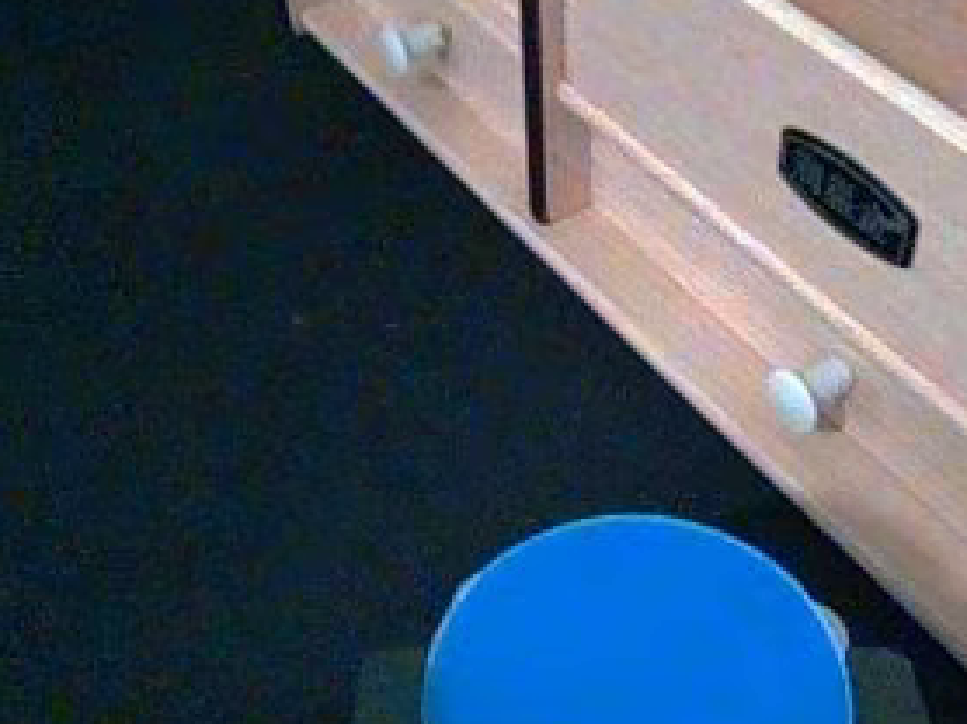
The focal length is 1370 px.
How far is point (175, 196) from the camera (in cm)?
32.3
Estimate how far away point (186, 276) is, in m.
0.304
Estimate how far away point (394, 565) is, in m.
0.251
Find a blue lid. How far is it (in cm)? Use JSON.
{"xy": [638, 687], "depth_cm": 14.4}
